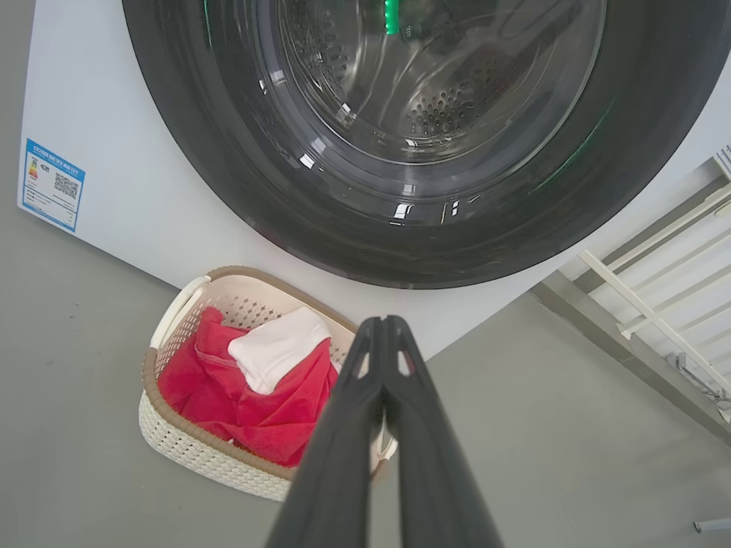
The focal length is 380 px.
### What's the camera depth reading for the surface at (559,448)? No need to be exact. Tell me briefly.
Around 98 cm.

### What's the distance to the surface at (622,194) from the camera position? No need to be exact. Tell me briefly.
Estimated at 36 cm.

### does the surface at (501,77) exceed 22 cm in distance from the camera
yes

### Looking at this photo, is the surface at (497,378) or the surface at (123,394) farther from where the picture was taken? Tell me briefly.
The surface at (497,378) is farther.

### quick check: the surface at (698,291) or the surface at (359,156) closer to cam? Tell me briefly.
The surface at (359,156) is in front.

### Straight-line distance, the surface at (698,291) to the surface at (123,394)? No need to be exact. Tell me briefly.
Looks like 193 cm.

